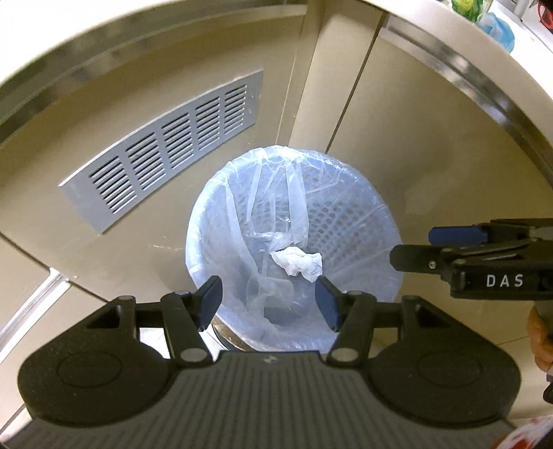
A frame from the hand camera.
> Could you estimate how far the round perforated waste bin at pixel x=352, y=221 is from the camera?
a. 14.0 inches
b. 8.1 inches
a
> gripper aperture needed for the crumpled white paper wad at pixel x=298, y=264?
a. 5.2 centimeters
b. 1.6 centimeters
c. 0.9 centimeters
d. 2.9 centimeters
a
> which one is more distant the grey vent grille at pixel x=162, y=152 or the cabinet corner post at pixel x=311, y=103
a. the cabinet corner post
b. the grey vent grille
a
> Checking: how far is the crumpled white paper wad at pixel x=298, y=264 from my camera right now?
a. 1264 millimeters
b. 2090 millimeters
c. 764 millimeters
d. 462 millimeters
d
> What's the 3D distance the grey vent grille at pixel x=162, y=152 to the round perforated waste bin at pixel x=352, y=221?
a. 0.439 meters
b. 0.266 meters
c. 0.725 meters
b
